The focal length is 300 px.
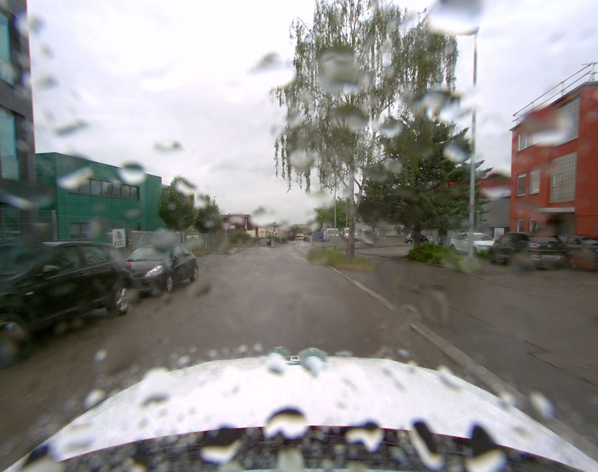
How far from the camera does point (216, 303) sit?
7419 mm

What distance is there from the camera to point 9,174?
1330cm

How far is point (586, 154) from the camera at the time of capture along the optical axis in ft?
55.3

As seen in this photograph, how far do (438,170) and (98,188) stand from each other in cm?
2934

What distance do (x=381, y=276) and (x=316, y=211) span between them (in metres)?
48.5

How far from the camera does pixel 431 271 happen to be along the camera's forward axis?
1174cm

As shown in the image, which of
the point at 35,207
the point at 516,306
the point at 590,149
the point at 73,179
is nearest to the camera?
the point at 516,306

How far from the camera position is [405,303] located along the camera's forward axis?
6706 millimetres

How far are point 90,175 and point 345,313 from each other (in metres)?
30.2

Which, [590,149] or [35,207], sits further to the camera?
[590,149]

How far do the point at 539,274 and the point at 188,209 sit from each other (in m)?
31.4

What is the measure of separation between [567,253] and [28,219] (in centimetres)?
2355

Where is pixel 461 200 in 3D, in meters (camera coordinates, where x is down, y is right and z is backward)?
(-1.69, 7.79, -14.82)

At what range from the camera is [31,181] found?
14239mm

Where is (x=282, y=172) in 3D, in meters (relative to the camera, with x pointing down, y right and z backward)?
(-2.83, -0.74, -13.87)

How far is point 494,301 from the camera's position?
22.2ft

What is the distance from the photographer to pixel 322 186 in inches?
645

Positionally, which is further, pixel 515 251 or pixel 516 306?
pixel 515 251

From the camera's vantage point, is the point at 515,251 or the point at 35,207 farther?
the point at 35,207

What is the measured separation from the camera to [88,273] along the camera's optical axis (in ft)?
17.9

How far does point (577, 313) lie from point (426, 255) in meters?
9.12

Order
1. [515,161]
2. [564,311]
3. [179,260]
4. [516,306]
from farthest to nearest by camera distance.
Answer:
[515,161] > [179,260] > [516,306] > [564,311]

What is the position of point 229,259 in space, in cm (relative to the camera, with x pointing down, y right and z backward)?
(178, -526, -2292)
